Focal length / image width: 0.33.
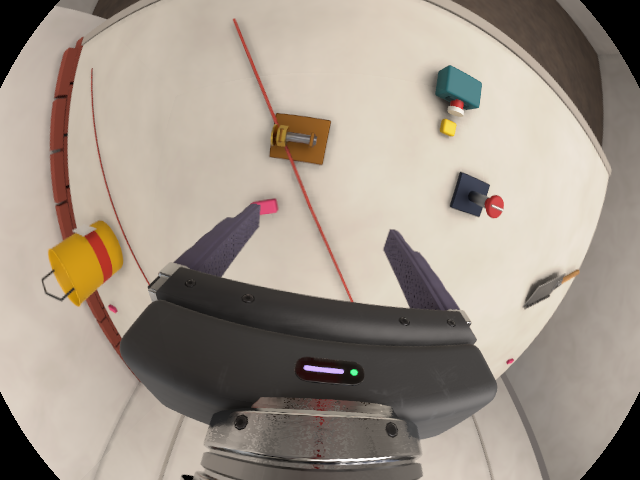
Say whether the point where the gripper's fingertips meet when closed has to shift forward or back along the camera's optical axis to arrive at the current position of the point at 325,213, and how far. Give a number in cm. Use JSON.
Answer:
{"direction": "forward", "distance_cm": 20.4}

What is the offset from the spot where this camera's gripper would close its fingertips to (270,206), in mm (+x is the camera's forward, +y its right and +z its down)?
(180, -96, -50)

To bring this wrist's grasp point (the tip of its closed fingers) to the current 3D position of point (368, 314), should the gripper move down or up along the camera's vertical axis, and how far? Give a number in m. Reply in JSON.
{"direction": "down", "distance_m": 0.040}

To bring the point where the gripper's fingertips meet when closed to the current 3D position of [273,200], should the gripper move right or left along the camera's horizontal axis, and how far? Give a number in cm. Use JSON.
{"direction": "left", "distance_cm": 9.0}

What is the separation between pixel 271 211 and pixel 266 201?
21 mm

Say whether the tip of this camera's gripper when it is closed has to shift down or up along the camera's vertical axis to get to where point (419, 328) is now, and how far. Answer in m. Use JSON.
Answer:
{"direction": "down", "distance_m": 0.046}

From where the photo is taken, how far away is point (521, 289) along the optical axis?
0.49 m

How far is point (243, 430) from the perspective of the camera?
0.03 metres

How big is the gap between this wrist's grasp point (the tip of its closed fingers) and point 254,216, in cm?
6.8

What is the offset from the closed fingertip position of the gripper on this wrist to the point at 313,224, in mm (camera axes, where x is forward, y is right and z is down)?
(214, -17, -18)

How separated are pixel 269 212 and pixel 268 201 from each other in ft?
0.07

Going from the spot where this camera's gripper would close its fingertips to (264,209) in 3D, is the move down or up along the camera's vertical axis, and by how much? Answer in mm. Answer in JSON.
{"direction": "up", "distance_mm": 45}

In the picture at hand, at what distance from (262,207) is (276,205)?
0.03m

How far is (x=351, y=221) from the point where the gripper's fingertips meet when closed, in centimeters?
21.8

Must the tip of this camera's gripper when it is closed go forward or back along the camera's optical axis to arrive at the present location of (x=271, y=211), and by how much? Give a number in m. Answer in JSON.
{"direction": "forward", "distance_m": 0.184}

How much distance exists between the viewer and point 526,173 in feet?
1.12

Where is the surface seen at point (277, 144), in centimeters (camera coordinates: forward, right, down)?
(32.4, -7.0, -15.8)

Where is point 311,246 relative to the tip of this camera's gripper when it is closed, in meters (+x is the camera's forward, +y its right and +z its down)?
(0.234, -0.022, 0.026)

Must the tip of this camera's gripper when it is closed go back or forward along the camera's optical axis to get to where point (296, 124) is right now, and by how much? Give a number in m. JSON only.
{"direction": "forward", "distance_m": 0.125}

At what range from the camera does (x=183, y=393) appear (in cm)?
3.7
